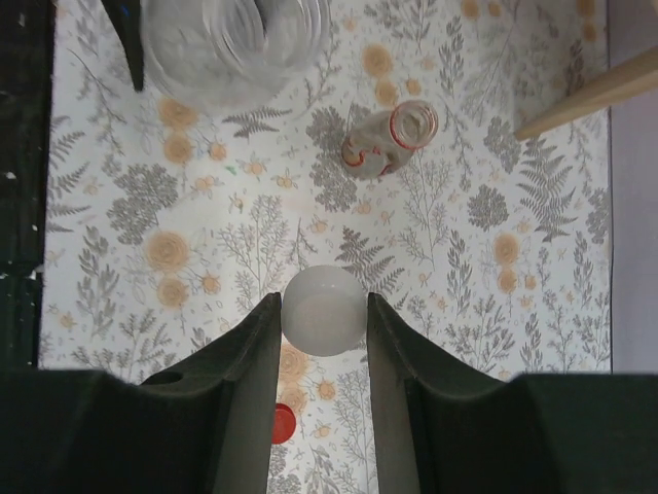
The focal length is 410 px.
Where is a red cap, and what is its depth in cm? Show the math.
Position in the image: (284, 416)
Opposite edges: (282, 442), (286, 406)
Size in pixels = √((286 - 282)² + (442 - 406)²) = 36 px
Real size ≈ 3.7 cm
Depth = focal length × real size / size in pixels = 410 × 3.7 / 36 = 42.1 cm
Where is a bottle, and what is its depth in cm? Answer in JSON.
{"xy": [380, 144], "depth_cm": 39.1}
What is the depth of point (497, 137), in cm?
52.8
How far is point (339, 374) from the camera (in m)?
0.455
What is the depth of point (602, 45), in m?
0.589
